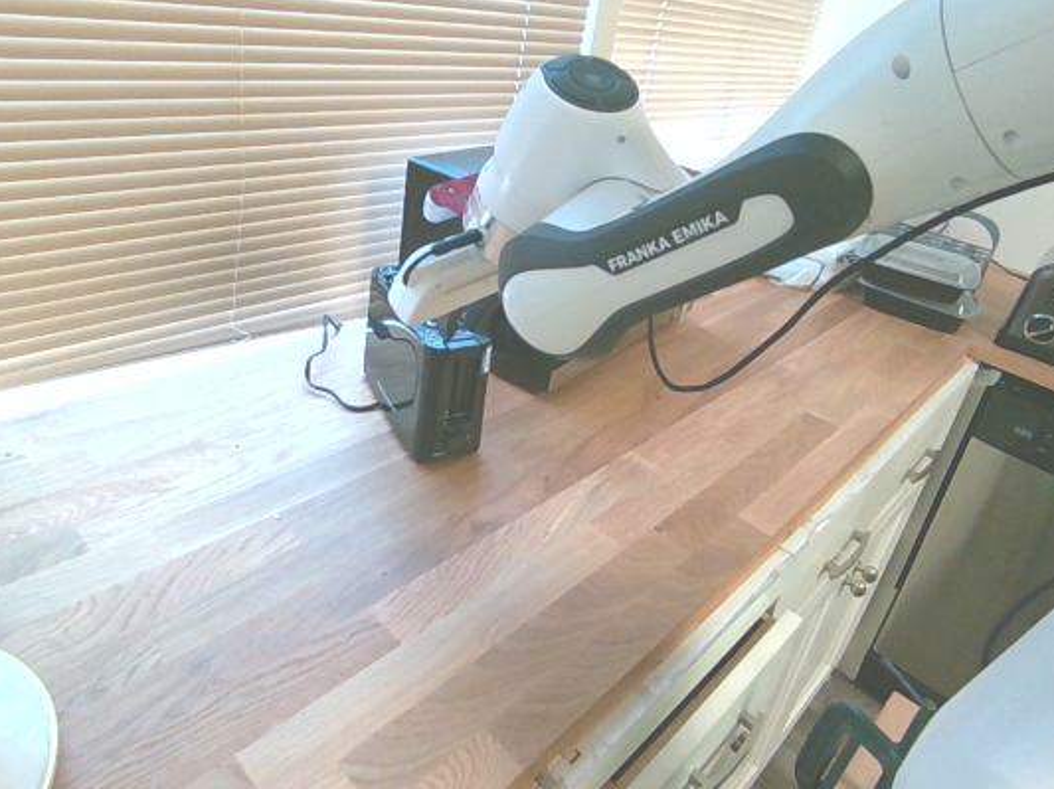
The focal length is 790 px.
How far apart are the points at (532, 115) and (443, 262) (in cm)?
15.3
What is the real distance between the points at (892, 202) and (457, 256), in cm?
34.8
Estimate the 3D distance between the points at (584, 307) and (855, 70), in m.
0.201
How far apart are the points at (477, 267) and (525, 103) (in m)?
0.160
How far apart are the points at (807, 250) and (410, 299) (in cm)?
34.2
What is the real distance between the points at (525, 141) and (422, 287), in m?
0.154
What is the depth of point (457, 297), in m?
0.691
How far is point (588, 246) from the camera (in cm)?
48.0
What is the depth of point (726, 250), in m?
0.432
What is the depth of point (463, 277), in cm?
66.3
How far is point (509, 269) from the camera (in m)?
0.524
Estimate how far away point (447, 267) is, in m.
0.640
